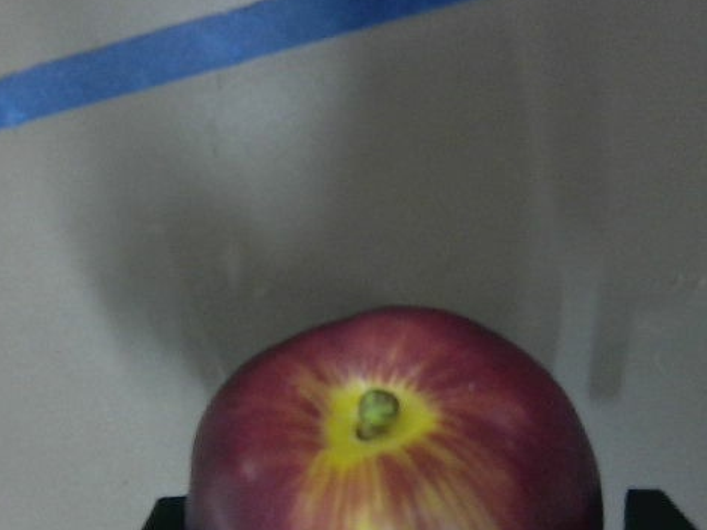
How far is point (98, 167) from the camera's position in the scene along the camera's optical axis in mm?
144

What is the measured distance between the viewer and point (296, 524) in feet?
0.376

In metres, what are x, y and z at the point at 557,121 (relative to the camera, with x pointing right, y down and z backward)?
(0.040, -0.028, -0.136)

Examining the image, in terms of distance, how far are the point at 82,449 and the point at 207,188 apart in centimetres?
7.9

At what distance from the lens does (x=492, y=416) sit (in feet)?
0.415

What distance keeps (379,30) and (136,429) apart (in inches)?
4.37

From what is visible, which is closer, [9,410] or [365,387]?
[365,387]

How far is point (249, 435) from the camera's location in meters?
0.127

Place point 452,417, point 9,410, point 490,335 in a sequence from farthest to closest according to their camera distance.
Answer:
point 9,410, point 490,335, point 452,417

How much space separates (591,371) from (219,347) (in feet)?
0.280

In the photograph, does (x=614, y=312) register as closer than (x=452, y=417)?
No

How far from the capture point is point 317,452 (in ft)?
0.401

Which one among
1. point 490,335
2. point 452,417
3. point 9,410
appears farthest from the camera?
point 9,410

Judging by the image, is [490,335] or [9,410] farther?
[9,410]

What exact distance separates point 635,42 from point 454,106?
35 mm

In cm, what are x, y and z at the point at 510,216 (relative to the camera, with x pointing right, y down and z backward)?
(3.2, -1.0, -14.4)

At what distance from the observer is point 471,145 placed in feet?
0.454

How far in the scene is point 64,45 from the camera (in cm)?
13.4

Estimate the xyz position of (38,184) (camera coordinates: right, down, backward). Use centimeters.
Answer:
(-6.6, -1.7, -14.6)

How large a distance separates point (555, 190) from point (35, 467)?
0.144 m

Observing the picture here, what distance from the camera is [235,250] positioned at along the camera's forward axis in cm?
15.1

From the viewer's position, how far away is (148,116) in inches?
5.46
